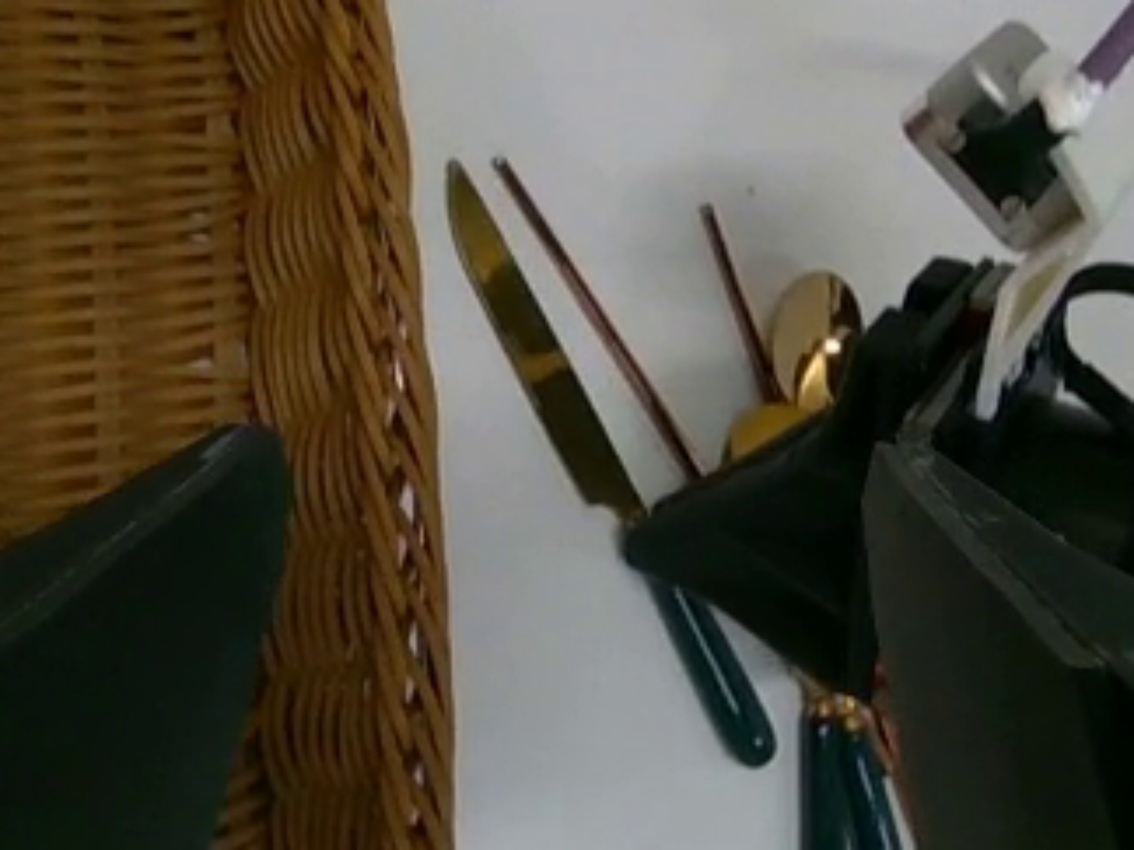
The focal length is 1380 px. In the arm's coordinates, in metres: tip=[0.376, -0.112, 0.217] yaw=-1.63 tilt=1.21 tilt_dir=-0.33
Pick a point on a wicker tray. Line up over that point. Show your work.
Wicker tray: pixel (15, 190)
Where the gripper would land: (78, 556)
Gap right in the picture: about -0.024 m
Gap up in the picture: about 0.080 m
Picture right, in the arm's axes = (cos(yaw), sin(yaw)) = (cos(-1.63), sin(-1.63)) = (-0.059, -0.998)
Picture up, in the arm's axes = (-sin(yaw), cos(yaw)) = (0.998, -0.059)
Move = gap right * picture right + gap up * picture up = -0.024 * (-0.059, -0.998) + 0.080 * (0.998, -0.059) = (0.081, 0.019) m
Goal = tip + move = (0.376, -0.112) + (0.081, 0.019) = (0.457, -0.093) m
Length of the move = sqrt(0.081^2 + 0.019^2) = 0.083 m
Already lined up (within 0.02 m)? 0.083 >= 0.02, so no
